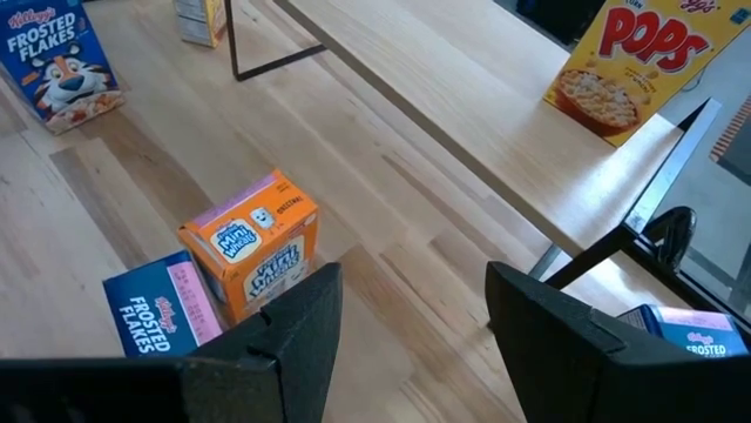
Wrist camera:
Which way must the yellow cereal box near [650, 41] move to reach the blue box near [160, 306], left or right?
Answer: left
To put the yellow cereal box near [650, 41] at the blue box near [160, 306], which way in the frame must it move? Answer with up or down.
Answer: down
